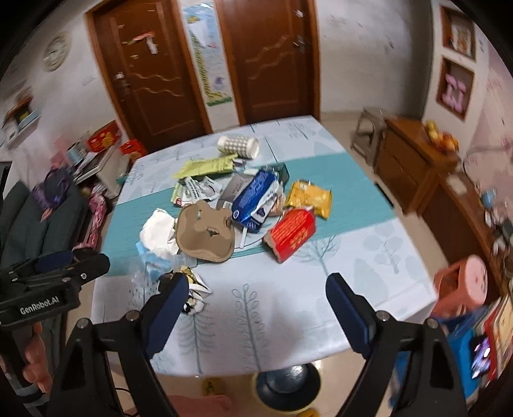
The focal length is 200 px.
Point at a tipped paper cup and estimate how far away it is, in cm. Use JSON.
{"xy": [239, 145], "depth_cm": 44.0}
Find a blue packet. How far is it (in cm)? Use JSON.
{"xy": [253, 198], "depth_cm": 31.4}
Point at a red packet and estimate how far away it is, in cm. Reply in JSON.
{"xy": [292, 234], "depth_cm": 28.5}
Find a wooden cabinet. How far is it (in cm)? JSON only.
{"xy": [407, 160], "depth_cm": 90.7}
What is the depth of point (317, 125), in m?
0.555
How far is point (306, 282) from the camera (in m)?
0.273
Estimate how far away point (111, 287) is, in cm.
30.4
